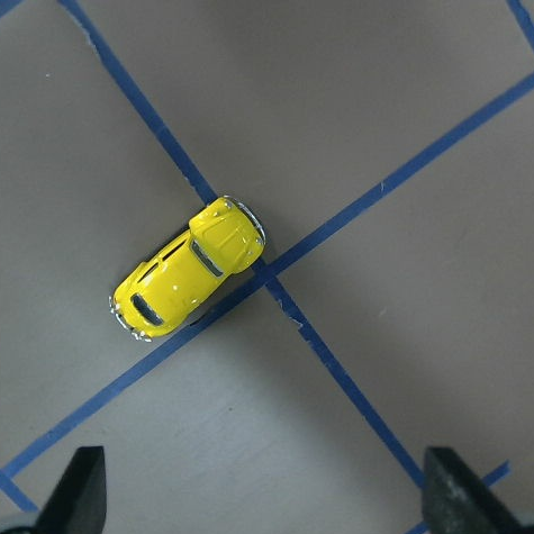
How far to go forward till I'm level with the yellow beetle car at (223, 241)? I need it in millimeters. Looks like 159 millimeters.
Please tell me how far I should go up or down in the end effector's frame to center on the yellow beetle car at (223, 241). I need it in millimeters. It's 59 millimeters up.
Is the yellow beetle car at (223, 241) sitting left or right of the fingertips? Looks like left.
